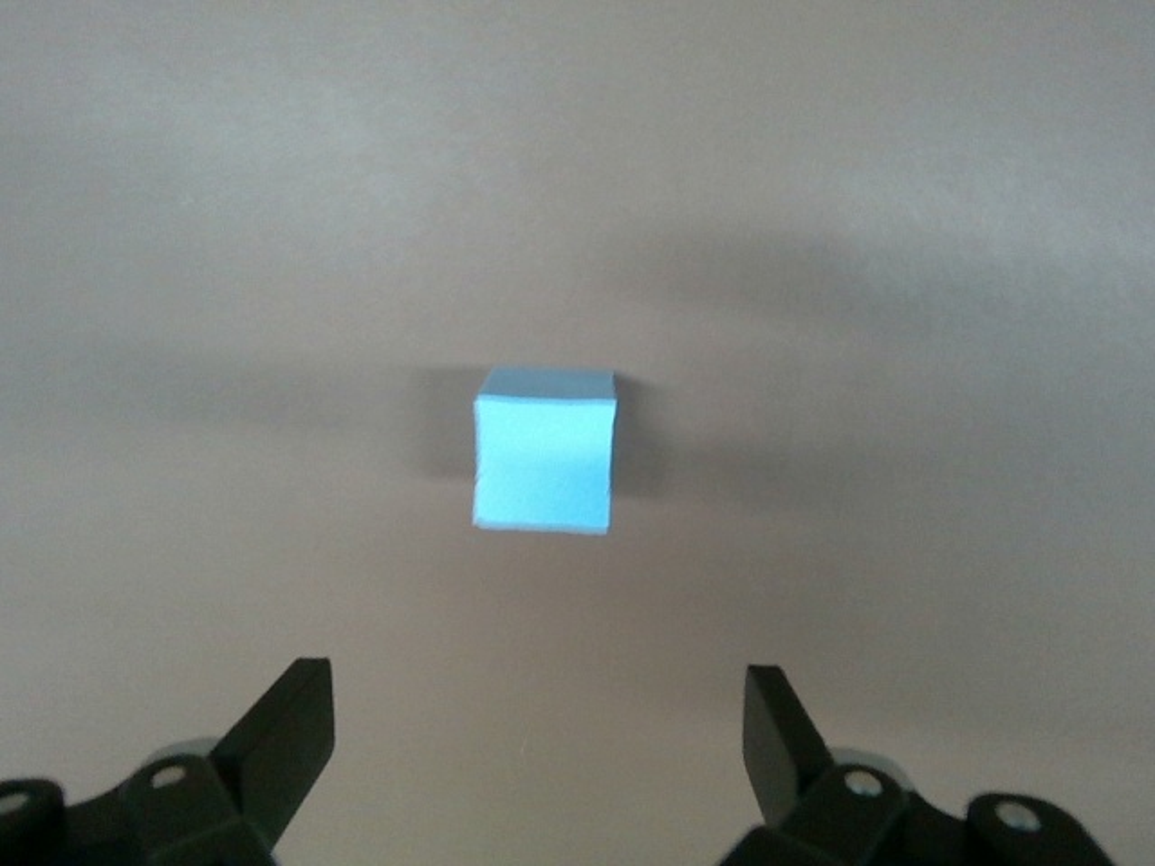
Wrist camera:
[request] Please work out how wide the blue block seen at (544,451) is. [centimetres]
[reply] I'd estimate 6 cm.
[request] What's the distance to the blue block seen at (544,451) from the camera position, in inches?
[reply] About 12 in from the camera.
